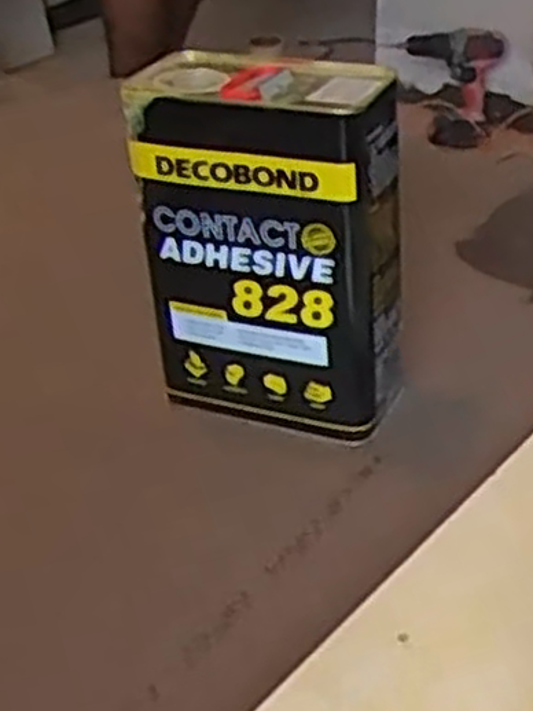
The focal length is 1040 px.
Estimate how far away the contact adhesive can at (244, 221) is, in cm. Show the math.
Edge pixels: (253, 54), (256, 422)
Real size ≈ 25.4 cm
Size in pixels = √((256 - 253)² + (422 - 54)²) = 368 px
Depth = focal length · real size / size in pixels = 1040 · 25.4 / 368 = 71.8 cm
